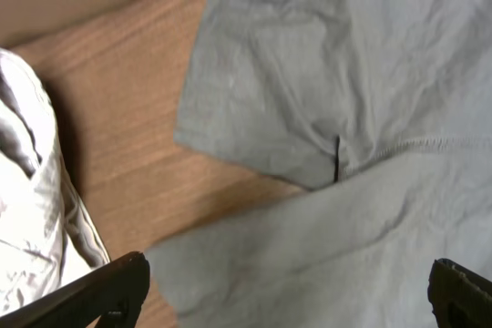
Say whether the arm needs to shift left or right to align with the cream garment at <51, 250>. Going by the photo, left.
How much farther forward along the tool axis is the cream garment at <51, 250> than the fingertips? The cream garment at <51, 250> is 124 millimeters ahead.
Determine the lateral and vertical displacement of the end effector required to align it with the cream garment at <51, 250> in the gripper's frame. Move the gripper 207 millimeters left and 106 millimeters down.
